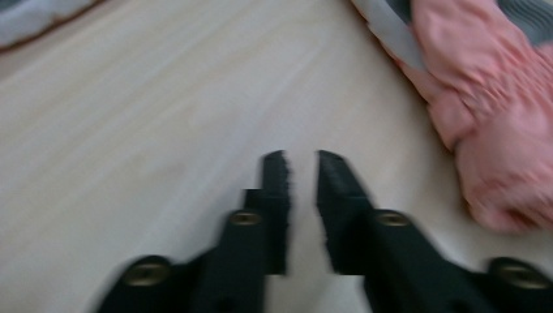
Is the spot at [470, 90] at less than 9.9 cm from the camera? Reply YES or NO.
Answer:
NO
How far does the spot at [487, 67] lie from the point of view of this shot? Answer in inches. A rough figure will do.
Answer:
5 in
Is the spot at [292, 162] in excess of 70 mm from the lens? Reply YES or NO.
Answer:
YES
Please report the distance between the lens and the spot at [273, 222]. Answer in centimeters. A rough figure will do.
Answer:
8 cm
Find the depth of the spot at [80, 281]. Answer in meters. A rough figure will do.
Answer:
0.12 m
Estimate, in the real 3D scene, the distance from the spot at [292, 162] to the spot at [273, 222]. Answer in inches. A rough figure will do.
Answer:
3 in
